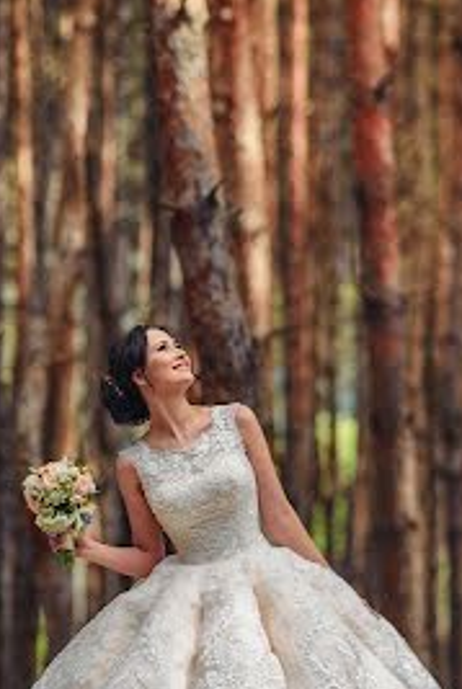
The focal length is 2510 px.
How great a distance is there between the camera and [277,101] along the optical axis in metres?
20.3

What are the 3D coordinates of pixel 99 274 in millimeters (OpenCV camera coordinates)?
(-872, -462, 16613)

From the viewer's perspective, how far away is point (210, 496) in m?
7.35

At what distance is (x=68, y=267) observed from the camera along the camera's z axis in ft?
50.7

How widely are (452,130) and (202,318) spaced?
1042cm

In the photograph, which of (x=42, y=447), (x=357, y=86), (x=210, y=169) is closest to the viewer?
(x=210, y=169)

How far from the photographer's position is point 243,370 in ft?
31.9

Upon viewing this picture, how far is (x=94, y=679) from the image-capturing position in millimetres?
7145

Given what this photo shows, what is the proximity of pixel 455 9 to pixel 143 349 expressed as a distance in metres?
13.3

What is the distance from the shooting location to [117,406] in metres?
7.50

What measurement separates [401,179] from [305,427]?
18.1 ft

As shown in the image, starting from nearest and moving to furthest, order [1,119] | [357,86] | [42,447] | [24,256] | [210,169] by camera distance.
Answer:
1. [210,169]
2. [357,86]
3. [42,447]
4. [24,256]
5. [1,119]

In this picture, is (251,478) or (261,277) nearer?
(251,478)

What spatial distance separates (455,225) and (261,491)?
13.5 metres

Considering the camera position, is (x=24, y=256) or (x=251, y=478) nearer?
(x=251, y=478)

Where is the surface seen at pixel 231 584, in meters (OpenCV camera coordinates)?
(0.00, 0.70, 7.29)

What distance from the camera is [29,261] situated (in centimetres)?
1932

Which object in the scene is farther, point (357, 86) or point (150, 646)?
point (357, 86)

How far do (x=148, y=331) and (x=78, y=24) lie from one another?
8112 millimetres

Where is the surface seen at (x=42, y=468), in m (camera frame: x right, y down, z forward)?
(-0.56, 0.36, 7.40)

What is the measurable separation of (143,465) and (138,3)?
2019 cm

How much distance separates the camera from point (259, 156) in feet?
42.9

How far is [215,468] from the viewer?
7.40 meters
